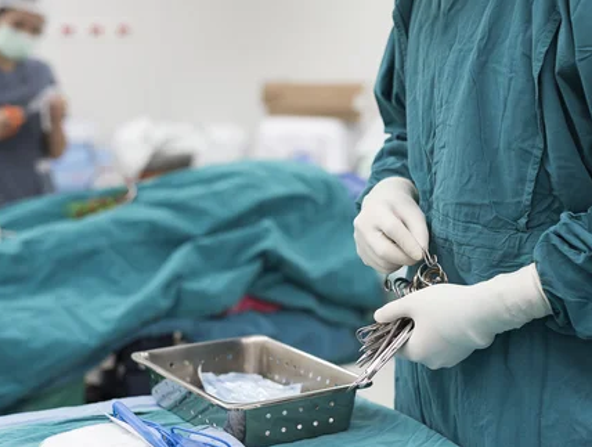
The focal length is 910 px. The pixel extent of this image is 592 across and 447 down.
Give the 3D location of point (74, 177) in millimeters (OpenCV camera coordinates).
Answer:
(-1222, -251, 5078)

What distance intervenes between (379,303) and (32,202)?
1276mm

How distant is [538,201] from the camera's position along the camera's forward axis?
1140 mm

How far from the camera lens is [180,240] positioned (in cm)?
300

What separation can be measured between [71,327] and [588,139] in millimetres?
1910

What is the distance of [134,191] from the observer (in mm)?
3176

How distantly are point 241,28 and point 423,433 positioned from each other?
16.7ft

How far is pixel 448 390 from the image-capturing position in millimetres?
1263

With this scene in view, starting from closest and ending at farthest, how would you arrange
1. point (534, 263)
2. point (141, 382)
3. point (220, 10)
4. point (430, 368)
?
point (534, 263) → point (430, 368) → point (141, 382) → point (220, 10)

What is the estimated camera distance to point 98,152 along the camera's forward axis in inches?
217

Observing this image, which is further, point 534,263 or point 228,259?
point 228,259

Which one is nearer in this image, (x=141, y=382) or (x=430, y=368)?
(x=430, y=368)

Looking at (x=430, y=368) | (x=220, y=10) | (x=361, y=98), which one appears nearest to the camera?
(x=430, y=368)

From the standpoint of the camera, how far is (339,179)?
342cm

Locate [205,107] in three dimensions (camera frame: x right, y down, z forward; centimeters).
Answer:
(-60, -77, 605)

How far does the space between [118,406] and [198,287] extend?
1.66m

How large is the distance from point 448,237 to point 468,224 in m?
0.05

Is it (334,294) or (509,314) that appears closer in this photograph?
(509,314)

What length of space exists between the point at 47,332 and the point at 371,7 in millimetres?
2966

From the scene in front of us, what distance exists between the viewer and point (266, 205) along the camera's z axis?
10.3 feet

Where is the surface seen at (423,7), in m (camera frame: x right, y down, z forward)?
(0.19, -0.32, 1.36)

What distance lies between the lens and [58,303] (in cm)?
273

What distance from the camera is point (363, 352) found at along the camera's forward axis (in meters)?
1.24
